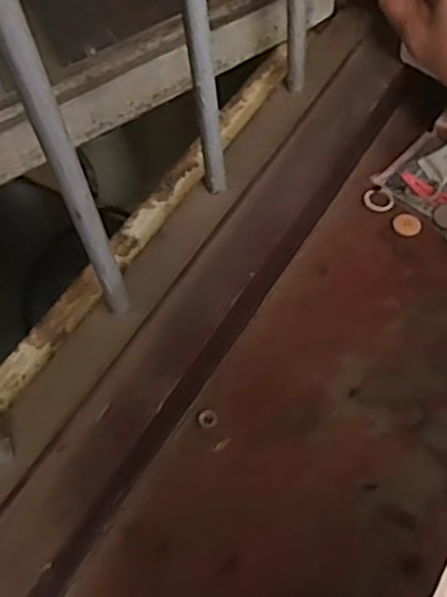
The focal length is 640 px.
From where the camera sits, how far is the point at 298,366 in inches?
16.45

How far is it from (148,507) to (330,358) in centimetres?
15.3

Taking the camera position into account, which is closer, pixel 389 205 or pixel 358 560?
pixel 358 560

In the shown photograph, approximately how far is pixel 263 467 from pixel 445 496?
11.1 cm

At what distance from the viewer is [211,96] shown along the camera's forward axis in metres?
0.370

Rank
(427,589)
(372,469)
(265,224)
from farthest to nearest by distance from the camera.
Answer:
(265,224), (372,469), (427,589)

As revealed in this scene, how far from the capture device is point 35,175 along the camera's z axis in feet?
2.848

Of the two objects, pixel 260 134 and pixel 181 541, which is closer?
pixel 181 541

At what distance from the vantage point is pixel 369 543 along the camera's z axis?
351mm

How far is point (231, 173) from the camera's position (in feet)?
1.443

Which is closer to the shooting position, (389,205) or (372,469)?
(372,469)

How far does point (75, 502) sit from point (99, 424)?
46mm

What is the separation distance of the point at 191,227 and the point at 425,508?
0.228m

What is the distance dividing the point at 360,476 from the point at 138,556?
138 millimetres

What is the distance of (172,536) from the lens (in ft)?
1.156

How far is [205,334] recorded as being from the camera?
0.389 meters

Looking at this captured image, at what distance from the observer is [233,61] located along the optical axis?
0.509m

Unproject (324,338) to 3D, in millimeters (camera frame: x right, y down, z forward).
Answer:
(69, 28, 431)

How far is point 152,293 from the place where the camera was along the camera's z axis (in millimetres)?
396

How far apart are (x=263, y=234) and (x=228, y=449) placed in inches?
5.54

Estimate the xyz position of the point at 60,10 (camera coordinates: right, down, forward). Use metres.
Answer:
(-0.229, -0.402, 0.956)

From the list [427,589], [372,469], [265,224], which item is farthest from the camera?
[265,224]

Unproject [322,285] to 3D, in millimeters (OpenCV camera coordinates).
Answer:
(71, -9, 456)
